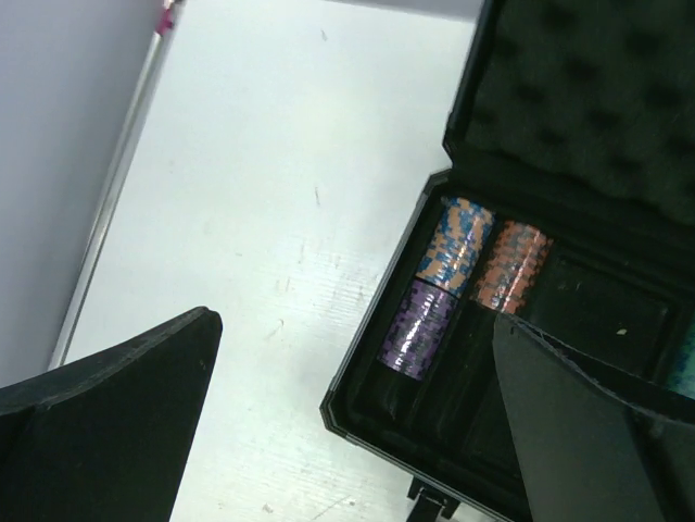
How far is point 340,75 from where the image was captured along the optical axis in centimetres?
43.2

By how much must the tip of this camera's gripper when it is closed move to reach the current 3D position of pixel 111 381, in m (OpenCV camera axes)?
(-0.047, 0.004, -0.058)

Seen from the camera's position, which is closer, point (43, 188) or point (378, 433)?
point (378, 433)

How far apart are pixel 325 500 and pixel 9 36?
44.4 centimetres

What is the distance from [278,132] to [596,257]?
0.291m

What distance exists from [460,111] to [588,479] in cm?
28.1

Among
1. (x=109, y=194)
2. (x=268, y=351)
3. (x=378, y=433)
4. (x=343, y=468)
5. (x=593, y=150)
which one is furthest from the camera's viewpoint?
(x=109, y=194)

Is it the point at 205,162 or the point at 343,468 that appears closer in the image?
the point at 343,468

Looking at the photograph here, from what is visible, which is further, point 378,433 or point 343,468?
point 343,468

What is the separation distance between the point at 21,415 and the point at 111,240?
42.9 cm

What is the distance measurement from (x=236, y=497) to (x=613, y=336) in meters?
0.332

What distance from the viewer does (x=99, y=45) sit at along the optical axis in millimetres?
457

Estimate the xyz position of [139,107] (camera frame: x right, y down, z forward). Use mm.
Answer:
(-208, -154, 480)

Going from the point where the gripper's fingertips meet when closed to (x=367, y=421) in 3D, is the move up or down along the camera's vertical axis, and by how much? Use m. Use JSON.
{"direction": "down", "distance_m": 0.100}

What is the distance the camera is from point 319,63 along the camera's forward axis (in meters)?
0.439

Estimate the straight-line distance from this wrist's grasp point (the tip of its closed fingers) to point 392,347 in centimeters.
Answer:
20.4

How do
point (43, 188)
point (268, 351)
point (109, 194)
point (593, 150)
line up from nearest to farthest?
point (593, 150) → point (268, 351) → point (43, 188) → point (109, 194)

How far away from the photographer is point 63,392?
0.270 feet

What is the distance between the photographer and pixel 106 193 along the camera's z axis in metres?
0.477

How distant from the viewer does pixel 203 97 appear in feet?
1.505

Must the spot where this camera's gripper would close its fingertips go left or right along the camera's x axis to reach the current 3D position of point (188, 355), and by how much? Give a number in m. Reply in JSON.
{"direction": "left", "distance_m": 0.045}

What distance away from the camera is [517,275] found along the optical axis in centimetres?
33.3

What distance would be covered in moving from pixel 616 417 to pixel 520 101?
28.2 cm

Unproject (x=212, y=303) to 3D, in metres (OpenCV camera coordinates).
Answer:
(-0.121, 0.039, 0.426)

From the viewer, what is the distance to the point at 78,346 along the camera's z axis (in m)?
0.446

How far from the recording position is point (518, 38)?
0.934 feet

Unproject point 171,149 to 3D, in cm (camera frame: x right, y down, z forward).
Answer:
(-16.8, -10.6, 45.8)
